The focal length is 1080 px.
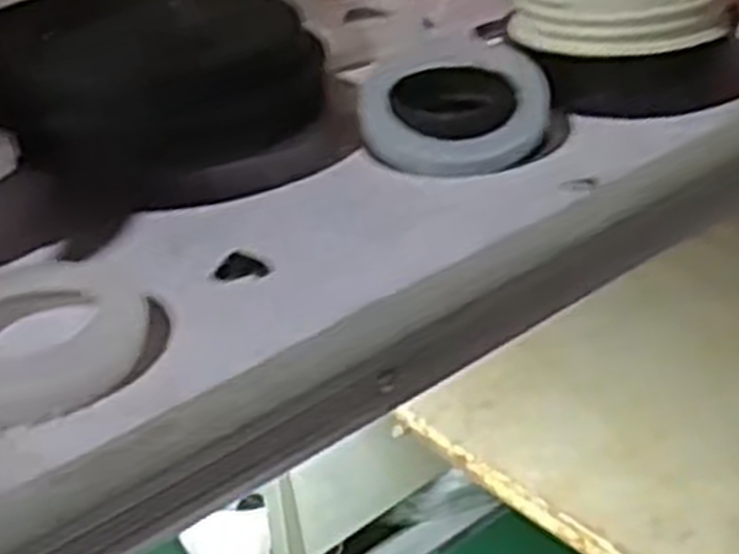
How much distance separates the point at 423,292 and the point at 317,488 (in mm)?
799

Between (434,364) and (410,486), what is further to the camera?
(410,486)

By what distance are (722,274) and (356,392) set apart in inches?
33.43

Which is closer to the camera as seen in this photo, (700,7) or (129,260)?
(129,260)

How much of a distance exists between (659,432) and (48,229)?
0.644m

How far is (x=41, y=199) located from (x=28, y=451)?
0.322 ft

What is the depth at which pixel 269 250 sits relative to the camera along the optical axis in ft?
0.960

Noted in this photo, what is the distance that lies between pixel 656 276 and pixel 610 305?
0.221 ft

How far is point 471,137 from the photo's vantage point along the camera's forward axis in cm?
32.9

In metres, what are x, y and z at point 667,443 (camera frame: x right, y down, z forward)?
(0.221, 0.124, 0.838)

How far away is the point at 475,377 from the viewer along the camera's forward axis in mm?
899

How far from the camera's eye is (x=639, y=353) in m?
0.947

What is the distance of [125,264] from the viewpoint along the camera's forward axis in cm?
28.1

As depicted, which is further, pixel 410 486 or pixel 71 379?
pixel 410 486

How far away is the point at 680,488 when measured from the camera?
0.795 m

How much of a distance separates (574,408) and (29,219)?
0.642 m

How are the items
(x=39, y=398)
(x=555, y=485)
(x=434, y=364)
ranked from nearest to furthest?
(x=39, y=398)
(x=434, y=364)
(x=555, y=485)

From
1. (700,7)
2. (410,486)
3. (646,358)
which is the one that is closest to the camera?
(700,7)

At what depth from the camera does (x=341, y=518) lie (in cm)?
106.9

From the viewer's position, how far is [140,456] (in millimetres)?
219

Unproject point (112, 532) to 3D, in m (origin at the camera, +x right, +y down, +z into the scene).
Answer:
(-0.052, 0.051, 0.214)

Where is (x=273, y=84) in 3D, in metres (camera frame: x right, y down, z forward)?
(-0.031, -0.062, 0.345)

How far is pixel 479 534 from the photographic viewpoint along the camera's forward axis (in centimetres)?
120.5
